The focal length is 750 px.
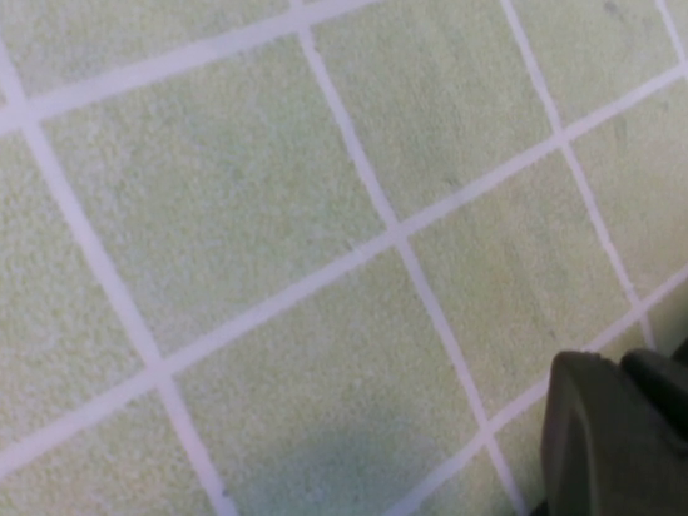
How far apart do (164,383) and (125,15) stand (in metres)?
0.053

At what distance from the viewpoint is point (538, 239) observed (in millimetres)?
144

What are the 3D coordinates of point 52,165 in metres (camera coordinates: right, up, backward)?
(-0.039, 0.012, -0.101)

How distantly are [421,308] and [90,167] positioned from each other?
0.058m

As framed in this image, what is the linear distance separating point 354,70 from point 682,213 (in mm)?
85

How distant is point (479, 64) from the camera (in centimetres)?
14.1

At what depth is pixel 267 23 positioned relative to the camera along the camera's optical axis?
120 mm

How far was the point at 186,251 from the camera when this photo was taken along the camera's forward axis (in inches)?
4.29

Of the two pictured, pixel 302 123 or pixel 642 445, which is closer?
pixel 642 445

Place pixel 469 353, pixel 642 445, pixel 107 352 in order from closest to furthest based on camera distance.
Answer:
pixel 642 445 → pixel 107 352 → pixel 469 353

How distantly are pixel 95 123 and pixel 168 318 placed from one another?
0.095 ft

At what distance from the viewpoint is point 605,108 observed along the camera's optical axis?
0.158m

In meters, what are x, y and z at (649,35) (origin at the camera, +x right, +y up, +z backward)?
(0.067, 0.049, -0.168)

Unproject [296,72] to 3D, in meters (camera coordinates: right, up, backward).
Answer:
(-0.008, 0.030, -0.121)

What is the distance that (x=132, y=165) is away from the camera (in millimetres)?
106

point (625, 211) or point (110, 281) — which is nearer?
point (110, 281)

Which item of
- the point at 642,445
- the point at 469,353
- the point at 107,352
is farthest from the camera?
the point at 469,353

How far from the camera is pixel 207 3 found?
11.5 cm

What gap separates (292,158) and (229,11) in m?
0.024

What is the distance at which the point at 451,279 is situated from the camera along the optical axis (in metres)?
0.133

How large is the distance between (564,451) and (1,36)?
3.70 inches

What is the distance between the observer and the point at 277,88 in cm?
11.9

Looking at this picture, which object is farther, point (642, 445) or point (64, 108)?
point (64, 108)
